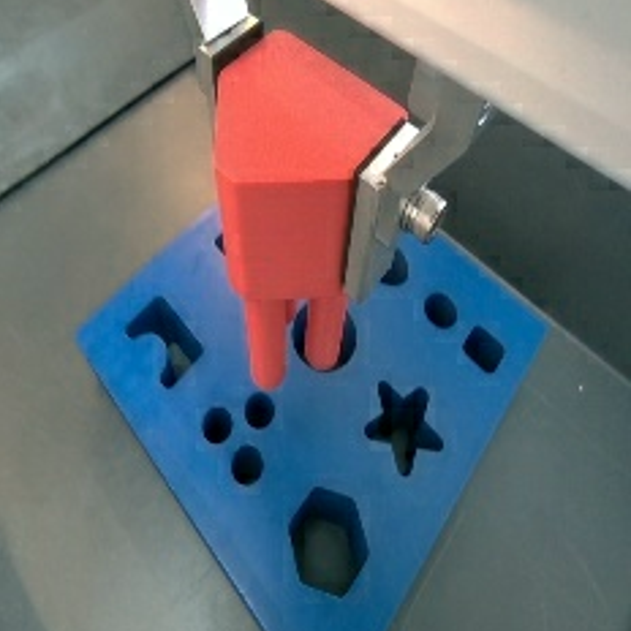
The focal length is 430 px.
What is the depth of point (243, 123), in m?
0.116
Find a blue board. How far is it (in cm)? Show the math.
Location: (322, 499)
Edges: (193, 522), (460, 254)
Apparent size = √((460 − 193)² + (522 − 254)²) = 378 px
Actual size ≈ 22.9 cm
Depth = focal length × actual size / apparent size = 430 × 22.9 / 378 = 26.1 cm
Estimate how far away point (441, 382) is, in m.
0.268
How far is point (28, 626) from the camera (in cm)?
25.4
